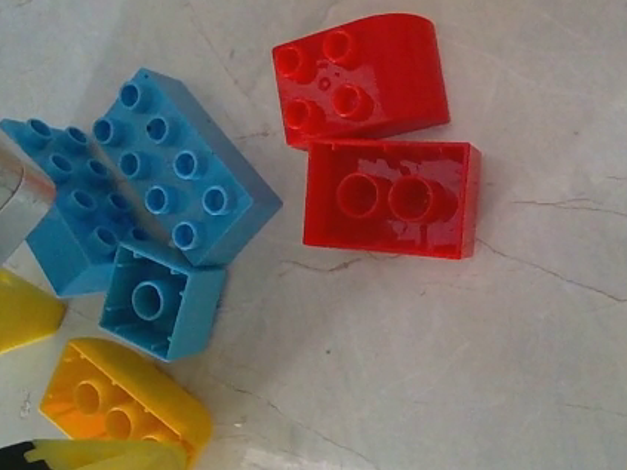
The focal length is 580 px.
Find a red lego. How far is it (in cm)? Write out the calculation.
Pixel: (365, 77)
Edge pixels: (278, 93), (439, 66)
Size in the image = sqrt((439 - 278)^2 + (93 - 66)^2) = 163 px
True size ≈ 5.0 cm
Distance = focal length * true size / size in the image = 580 * 5.0 / 163 = 17.8 cm
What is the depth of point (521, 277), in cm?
17.6
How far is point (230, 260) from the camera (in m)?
0.206
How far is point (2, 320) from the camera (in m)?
0.213
